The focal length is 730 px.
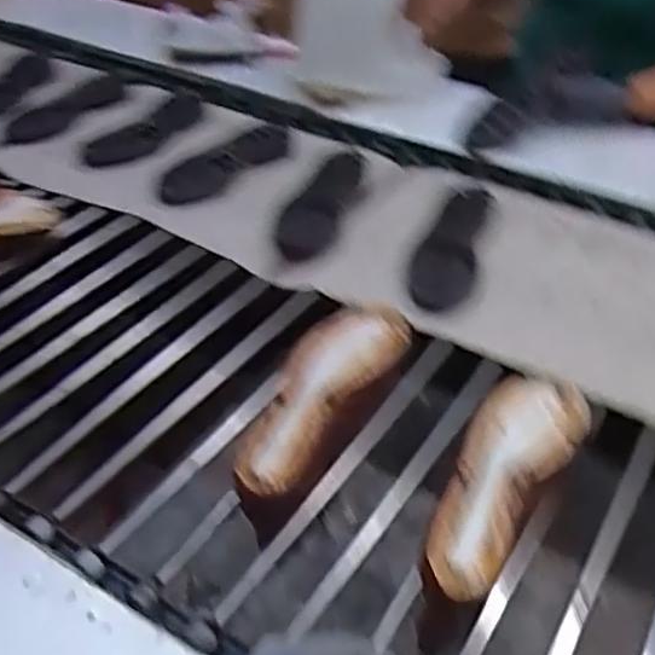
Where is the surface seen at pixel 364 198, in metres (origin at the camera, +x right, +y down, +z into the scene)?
(0.053, -0.186, 1.071)

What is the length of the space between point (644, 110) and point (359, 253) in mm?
589

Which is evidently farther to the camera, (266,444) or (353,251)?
(353,251)

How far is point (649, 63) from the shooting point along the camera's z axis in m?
1.246

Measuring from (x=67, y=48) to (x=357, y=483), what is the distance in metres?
0.997

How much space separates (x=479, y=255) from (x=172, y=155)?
1.605 ft

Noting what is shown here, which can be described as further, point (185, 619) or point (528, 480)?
point (528, 480)

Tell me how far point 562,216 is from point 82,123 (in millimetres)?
757

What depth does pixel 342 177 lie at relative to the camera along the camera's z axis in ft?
3.539

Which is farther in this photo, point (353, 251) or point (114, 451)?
point (353, 251)

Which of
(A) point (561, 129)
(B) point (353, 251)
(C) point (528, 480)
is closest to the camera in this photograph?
(C) point (528, 480)

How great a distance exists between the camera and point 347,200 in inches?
42.05

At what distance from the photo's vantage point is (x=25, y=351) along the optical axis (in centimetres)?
79.9

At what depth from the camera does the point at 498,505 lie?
58.1 cm

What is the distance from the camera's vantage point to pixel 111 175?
3.637 ft

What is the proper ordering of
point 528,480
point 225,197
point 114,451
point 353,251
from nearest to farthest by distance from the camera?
point 528,480
point 114,451
point 353,251
point 225,197

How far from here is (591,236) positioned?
99.5 cm

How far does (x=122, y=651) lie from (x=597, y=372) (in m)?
0.606

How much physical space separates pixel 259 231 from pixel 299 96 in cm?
36.6

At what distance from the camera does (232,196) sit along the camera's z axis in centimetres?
104.5

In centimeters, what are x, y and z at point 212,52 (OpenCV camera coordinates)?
(-21.8, -51.8, 139.9)

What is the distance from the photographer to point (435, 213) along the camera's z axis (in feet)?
3.297

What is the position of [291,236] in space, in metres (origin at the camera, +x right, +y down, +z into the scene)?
(-0.048, -0.122, 0.989)
